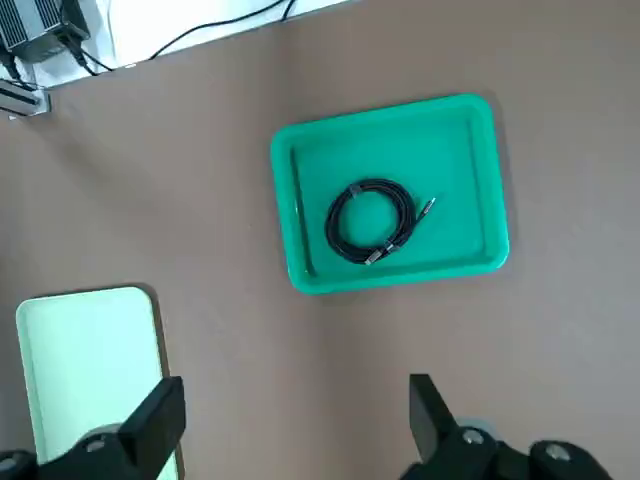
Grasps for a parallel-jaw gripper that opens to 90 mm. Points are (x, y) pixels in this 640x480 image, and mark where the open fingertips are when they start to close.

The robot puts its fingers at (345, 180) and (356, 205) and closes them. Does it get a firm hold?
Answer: Yes

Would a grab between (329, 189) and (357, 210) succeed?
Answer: Yes

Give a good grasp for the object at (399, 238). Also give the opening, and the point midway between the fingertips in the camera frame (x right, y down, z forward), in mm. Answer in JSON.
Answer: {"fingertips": [[371, 240], [372, 269]], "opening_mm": 45, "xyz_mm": [80, 21, 612]}

